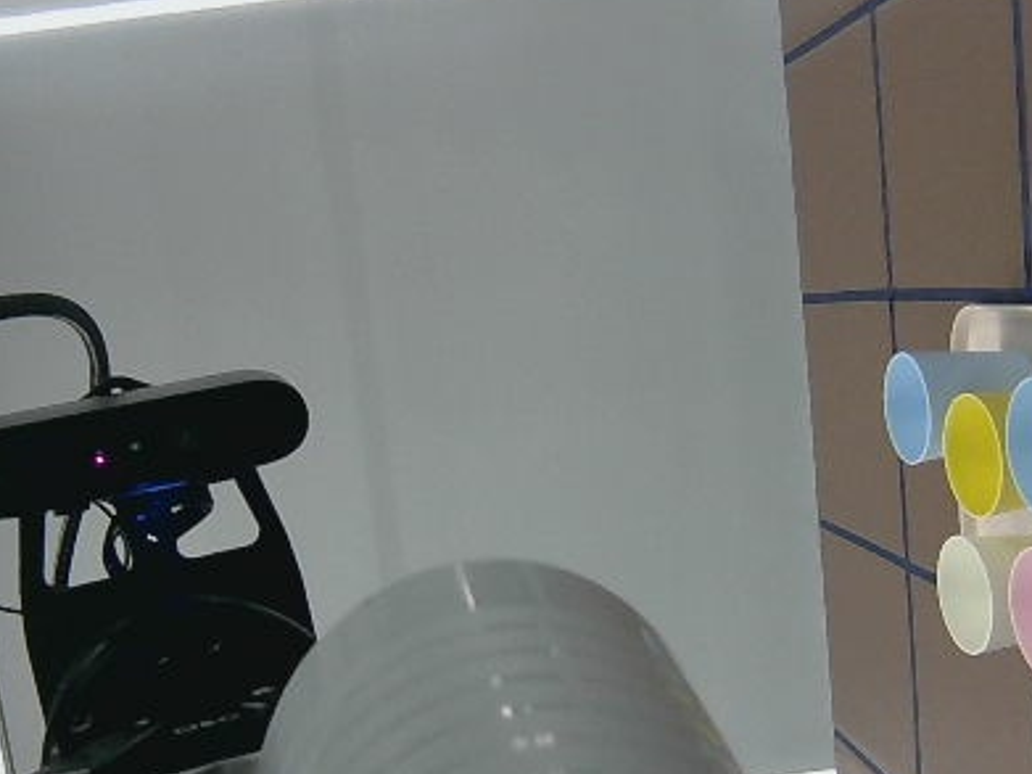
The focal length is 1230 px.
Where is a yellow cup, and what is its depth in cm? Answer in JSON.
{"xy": [977, 471], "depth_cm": 74.6}
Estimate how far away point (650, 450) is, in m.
2.125
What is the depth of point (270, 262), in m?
2.075
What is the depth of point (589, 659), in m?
0.153
